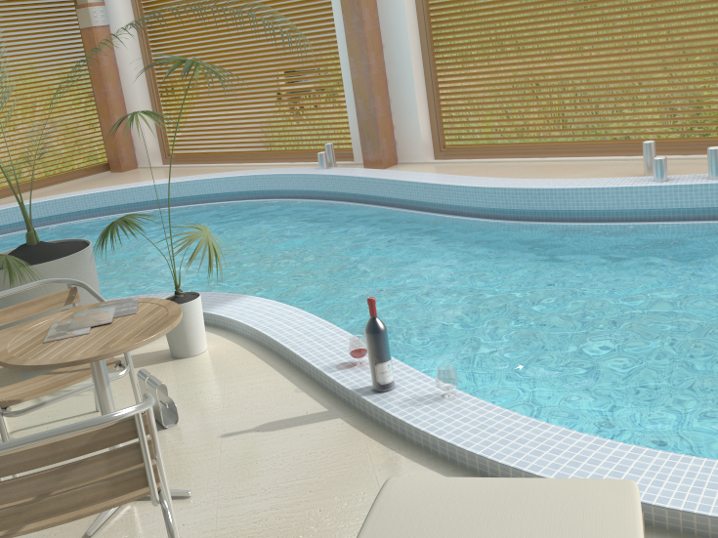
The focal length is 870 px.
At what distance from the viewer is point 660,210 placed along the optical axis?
7268 millimetres

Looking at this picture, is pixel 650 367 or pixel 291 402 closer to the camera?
pixel 291 402

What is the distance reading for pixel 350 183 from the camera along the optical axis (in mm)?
9693

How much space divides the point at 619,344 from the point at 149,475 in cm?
311

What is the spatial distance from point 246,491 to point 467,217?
533 centimetres

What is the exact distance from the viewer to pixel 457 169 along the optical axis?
9530 millimetres

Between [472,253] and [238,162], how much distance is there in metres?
6.06

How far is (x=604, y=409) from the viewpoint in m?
4.21

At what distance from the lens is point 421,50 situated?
9997 mm

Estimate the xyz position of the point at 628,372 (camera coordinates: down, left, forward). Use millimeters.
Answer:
(544, -1419, 4563)

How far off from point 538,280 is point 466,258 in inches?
36.8

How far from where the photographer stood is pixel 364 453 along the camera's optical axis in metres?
3.60

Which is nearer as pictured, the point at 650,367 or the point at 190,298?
the point at 650,367

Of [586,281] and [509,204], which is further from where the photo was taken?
[509,204]

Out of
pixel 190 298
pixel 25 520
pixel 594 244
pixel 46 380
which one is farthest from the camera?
pixel 594 244

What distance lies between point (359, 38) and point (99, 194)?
3954 millimetres

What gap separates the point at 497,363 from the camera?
4.92 meters

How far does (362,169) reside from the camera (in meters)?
9.93

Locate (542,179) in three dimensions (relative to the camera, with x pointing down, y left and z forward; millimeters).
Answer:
(-834, -1704, 7980)

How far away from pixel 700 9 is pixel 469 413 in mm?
6233

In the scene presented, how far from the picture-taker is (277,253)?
8.09 meters

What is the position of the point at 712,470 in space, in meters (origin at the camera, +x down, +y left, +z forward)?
(0.68, -1.20, 2.96)

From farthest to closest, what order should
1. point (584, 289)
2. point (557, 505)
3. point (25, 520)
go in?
point (584, 289) > point (25, 520) > point (557, 505)
